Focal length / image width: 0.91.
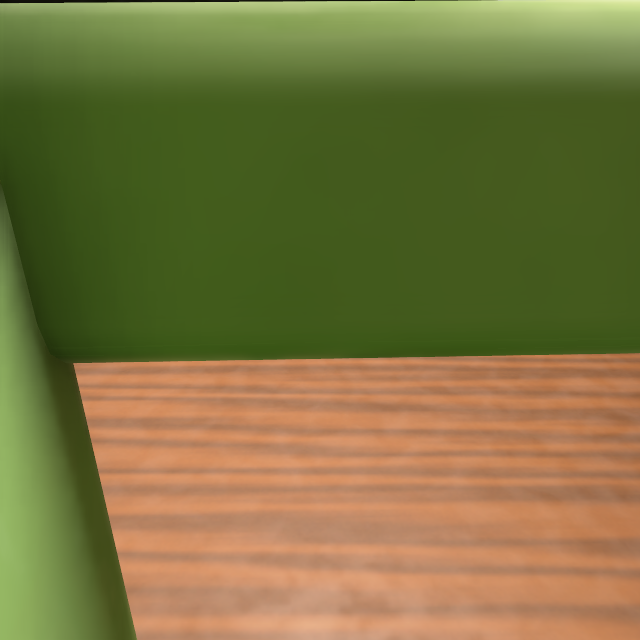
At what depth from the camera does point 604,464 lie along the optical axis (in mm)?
805

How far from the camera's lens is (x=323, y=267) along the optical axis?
14.0 centimetres

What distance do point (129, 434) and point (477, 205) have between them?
825 millimetres

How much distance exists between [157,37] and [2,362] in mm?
77

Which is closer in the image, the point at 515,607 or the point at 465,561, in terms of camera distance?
the point at 515,607

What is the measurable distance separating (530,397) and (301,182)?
0.901 m

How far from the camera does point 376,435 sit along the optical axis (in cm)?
86.4

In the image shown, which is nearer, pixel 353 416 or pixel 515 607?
pixel 515 607

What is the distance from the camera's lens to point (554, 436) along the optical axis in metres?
0.860

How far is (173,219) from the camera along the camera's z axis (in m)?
0.133

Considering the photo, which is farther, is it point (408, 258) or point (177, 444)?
point (177, 444)

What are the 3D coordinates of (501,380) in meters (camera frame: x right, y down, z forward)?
(0.307, 0.102, 0.993)

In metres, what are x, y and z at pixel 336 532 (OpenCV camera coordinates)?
(0.020, 0.254, 0.702)

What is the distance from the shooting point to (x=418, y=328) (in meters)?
0.149

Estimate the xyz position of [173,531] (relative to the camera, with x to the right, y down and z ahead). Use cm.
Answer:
(-17.6, 25.4, 70.4)

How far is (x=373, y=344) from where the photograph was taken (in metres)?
0.152

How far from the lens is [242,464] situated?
809mm

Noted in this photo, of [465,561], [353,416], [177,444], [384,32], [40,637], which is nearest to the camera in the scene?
[384,32]

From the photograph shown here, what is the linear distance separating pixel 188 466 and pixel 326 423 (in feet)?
0.698

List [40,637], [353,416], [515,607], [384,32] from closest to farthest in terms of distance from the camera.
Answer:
1. [384,32]
2. [40,637]
3. [515,607]
4. [353,416]

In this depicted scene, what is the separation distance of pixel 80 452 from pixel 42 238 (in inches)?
2.67

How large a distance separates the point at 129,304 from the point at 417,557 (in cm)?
61.3

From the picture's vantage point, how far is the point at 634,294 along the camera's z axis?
145 millimetres
